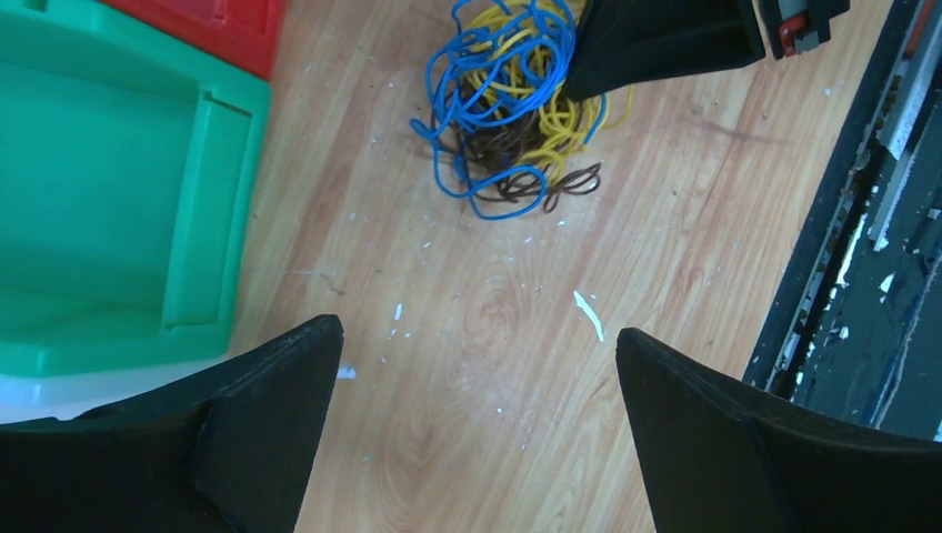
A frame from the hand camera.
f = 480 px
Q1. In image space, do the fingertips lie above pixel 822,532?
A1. Yes.

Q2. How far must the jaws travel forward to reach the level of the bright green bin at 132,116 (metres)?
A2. Approximately 0.110m.

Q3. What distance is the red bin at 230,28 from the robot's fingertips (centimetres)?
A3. Approximately 15.1cm.

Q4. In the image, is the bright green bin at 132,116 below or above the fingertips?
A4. Above.

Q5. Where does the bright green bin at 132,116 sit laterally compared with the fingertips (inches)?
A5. 6.3in to the left.

